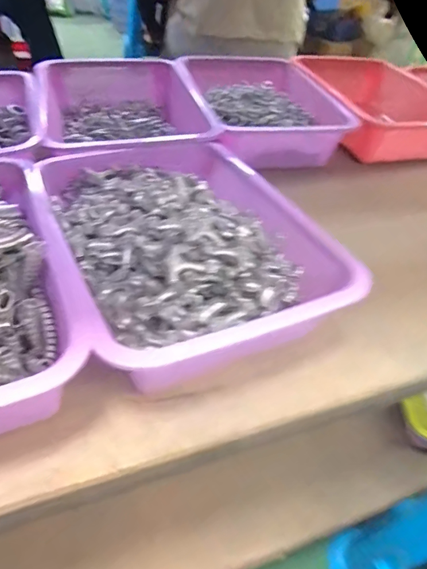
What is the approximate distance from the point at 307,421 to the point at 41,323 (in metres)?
0.22

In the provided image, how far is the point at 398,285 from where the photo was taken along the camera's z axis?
46.7 centimetres

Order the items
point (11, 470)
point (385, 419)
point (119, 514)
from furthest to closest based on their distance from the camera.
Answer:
point (385, 419) → point (119, 514) → point (11, 470)

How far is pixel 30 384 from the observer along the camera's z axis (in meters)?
0.24

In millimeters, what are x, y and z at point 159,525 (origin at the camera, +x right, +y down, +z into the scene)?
(-73, 326, 573)

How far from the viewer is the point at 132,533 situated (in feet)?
1.87

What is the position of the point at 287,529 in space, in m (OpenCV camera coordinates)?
(0.103, 0.342, 0.592)

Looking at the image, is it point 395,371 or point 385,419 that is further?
point 385,419

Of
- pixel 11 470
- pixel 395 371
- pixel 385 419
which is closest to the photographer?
pixel 11 470

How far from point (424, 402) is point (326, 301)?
1.789 ft

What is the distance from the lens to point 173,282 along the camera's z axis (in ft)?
1.05

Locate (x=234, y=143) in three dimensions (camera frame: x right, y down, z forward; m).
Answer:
(0.028, -0.187, 0.560)

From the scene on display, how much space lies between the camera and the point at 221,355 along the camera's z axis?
361 millimetres

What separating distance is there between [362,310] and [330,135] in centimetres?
28.6

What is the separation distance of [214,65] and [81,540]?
30.76 inches

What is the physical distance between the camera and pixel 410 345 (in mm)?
396

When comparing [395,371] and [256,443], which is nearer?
[256,443]

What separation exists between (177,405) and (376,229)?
36.3 cm

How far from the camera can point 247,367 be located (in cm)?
35.5

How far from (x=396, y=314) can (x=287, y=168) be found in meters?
0.29

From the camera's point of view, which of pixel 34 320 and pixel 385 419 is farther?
pixel 385 419

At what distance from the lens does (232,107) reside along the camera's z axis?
0.64 m

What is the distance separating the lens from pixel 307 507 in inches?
23.63
